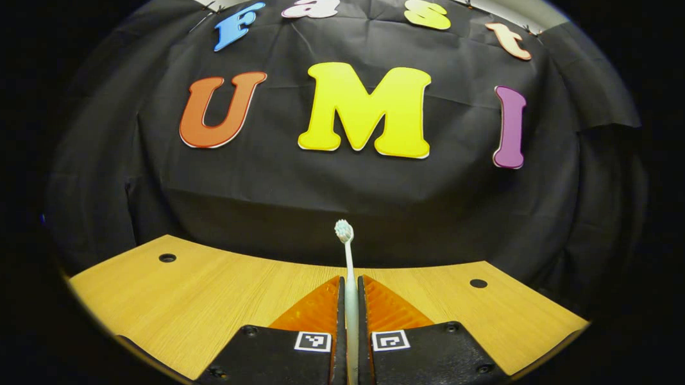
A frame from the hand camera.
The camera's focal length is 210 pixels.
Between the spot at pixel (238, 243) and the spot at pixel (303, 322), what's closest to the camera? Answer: In the comparison between the spot at pixel (238, 243) and the spot at pixel (303, 322), the closer to the camera is the spot at pixel (303, 322).
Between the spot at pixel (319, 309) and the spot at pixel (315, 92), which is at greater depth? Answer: Given the spot at pixel (319, 309) and the spot at pixel (315, 92), the farther one from the lens is the spot at pixel (315, 92).
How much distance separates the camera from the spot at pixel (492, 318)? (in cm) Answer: Along the camera's viewing axis, the spot at pixel (492, 318) is 24.4 cm out.
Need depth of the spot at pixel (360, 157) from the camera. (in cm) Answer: The z-distance from the camera to the spot at pixel (360, 157) is 48.7 cm.
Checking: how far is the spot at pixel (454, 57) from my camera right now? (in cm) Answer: The distance between the lens and the spot at pixel (454, 57) is 47.6 cm.
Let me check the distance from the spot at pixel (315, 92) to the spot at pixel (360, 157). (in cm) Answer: The 3D distance between the spot at pixel (315, 92) and the spot at pixel (360, 157) comes to 23.2 cm.
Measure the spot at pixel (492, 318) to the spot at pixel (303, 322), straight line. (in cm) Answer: The Euclidean distance from the spot at pixel (492, 318) to the spot at pixel (303, 322) measures 40.8 cm.
